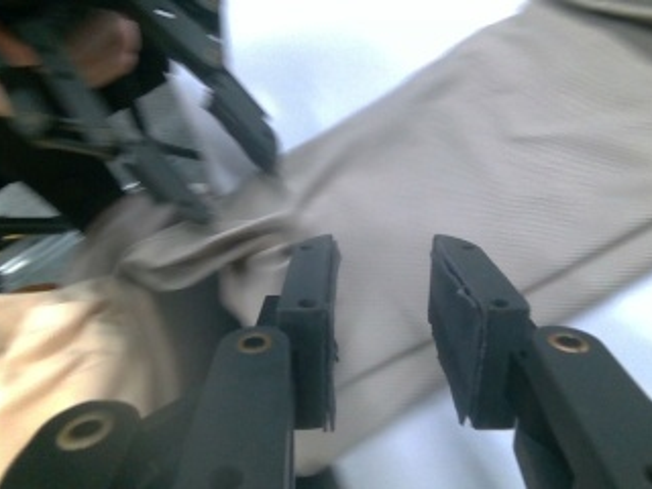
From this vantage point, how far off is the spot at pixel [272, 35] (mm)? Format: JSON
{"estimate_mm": 268}

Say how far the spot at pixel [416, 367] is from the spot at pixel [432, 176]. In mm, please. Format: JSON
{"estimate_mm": 78}

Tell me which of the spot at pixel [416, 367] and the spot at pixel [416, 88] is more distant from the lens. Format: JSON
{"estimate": "spot at pixel [416, 88]"}

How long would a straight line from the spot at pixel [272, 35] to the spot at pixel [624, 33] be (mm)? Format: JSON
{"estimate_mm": 185}

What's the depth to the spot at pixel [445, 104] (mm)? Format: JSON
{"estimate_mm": 192}

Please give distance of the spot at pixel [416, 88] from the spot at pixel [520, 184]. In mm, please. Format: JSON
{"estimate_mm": 71}

